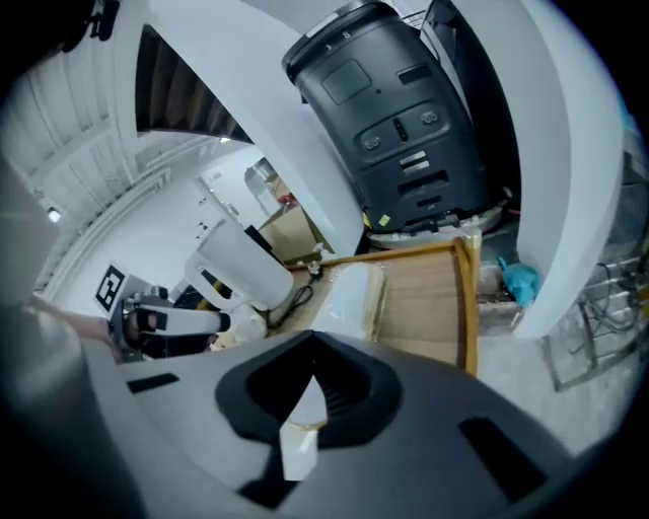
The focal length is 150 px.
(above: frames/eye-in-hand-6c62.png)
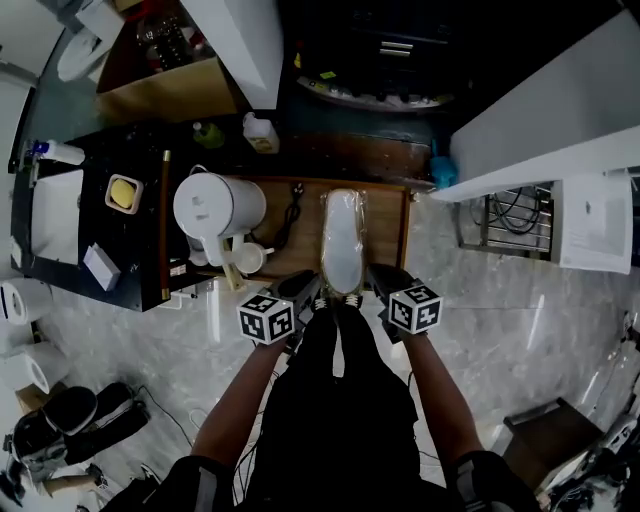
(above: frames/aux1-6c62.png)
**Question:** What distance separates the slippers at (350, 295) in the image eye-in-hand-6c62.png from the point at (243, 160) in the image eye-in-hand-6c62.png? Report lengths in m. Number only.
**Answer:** 4.09

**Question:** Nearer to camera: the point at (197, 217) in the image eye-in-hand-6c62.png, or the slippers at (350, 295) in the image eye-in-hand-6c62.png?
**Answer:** slippers at (350, 295) in the image eye-in-hand-6c62.png

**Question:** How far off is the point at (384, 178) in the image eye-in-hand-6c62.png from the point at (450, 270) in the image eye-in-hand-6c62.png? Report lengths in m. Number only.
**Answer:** 0.52

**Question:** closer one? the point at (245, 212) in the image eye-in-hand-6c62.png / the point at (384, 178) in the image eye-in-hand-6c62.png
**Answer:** point at (384, 178) in the image eye-in-hand-6c62.png

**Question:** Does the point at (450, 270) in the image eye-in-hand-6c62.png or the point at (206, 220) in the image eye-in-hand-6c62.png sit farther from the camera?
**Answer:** point at (206, 220) in the image eye-in-hand-6c62.png

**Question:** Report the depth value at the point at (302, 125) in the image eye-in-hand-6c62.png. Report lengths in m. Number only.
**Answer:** 0.66

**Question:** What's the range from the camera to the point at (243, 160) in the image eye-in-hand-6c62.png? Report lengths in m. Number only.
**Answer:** 3.04

